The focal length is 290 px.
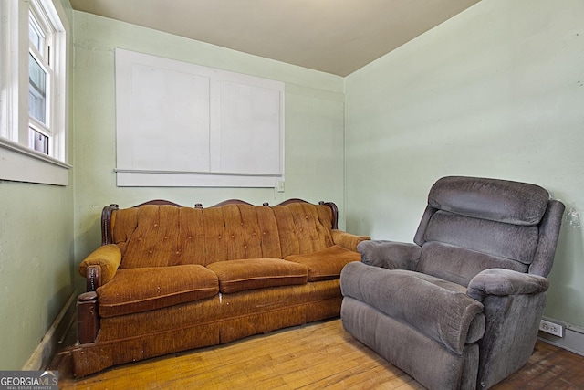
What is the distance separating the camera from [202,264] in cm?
238

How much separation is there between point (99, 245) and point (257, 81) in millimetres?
2260

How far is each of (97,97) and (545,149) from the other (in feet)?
11.6

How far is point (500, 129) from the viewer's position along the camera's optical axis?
2.21 meters

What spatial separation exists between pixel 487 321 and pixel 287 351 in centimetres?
115

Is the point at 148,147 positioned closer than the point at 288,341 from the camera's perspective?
No

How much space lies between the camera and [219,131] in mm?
3002

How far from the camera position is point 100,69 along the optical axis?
8.27 ft

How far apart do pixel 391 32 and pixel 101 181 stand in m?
2.99

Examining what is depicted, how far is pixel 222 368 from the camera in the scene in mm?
1662

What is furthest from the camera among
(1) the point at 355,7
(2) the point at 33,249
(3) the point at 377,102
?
(3) the point at 377,102

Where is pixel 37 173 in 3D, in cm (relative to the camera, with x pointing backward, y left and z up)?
(-155, 137, 12)

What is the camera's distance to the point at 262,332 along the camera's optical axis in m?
2.05

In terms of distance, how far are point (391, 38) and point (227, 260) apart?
8.66 feet

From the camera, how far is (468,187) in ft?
6.66

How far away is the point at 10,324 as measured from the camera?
1.27 metres

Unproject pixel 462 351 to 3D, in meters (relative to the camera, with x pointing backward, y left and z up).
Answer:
(-1.31, -0.78, -0.71)

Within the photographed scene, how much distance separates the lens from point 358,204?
3.54 metres

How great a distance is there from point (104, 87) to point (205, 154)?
40.4 inches

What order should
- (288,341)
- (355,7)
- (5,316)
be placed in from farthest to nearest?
1. (355,7)
2. (288,341)
3. (5,316)

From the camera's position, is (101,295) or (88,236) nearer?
(101,295)

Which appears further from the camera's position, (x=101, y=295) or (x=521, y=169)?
(x=521, y=169)

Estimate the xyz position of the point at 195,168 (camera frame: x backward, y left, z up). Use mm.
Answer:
(-2879, 965, 265)
